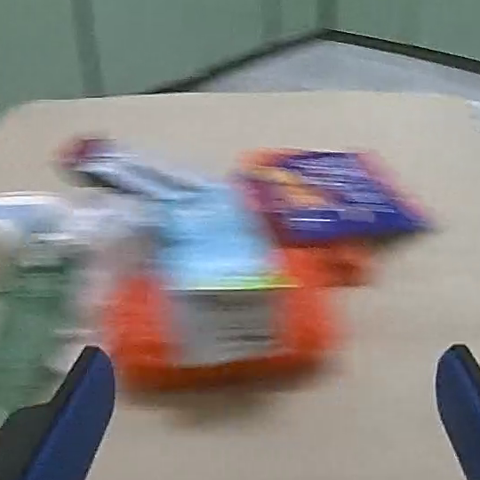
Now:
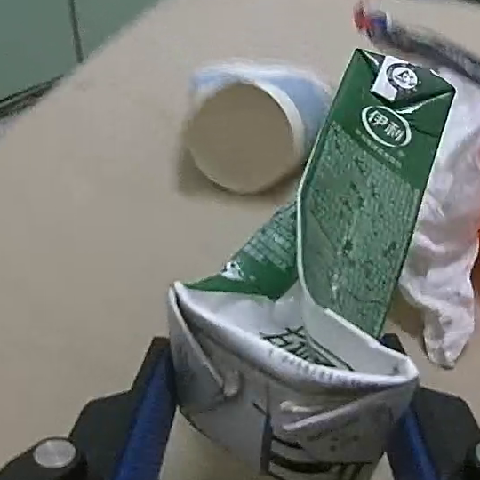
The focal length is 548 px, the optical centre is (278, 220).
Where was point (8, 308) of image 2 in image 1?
out of view
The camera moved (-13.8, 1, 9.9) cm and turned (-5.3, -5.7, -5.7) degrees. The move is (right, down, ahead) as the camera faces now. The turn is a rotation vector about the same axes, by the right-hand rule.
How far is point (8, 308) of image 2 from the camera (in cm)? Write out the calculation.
In image 1: out of view, so can't triangulate
Estimated depth ≈ 19.0 cm
